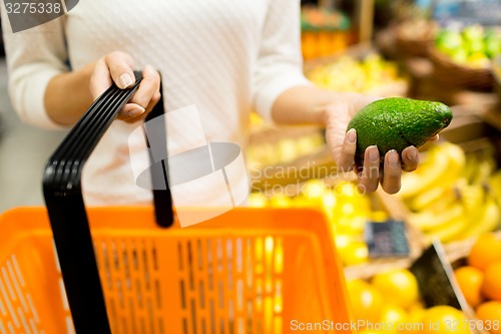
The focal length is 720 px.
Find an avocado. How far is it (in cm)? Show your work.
Pixel: (397, 124)
Endpoints: (347, 130), (451, 112)
Apparent span = sqrt((451 - 347)**2 + (130 - 112)**2) = 106 px
Real span ~ 11.8 cm
Distance from the camera = focal length * real span / apparent span = 720 * 11.8 / 106 = 80.2 cm
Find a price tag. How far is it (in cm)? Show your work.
Pixel: (438, 279)
Endpoints: (425, 251), (457, 308)
Apparent span = sqrt((457 - 425)**2 + (308 - 251)**2) = 65 px
Real span ~ 9.8 cm
Distance from the camera = focal length * real span / apparent span = 720 * 9.8 / 65 = 108.6 cm
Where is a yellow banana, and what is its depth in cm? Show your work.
Pixel: (435, 170)
Endpoints: (399, 195), (463, 150)
Apparent span = sqrt((463 - 399)**2 + (195 - 150)**2) = 78 px
Real span ~ 16.5 cm
Distance from the camera = focal length * real span / apparent span = 720 * 16.5 / 78 = 152.3 cm
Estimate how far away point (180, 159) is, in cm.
100.7
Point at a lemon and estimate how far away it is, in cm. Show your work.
Pixel: (398, 287)
Endpoints: (374, 276), (418, 296)
Apparent span = sqrt((418 - 374)**2 + (296 - 276)**2) = 48 px
Real span ~ 7.7 cm
Distance from the camera = focal length * real span / apparent span = 720 * 7.7 / 48 = 115.5 cm
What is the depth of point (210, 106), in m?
1.023
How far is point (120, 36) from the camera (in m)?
0.947
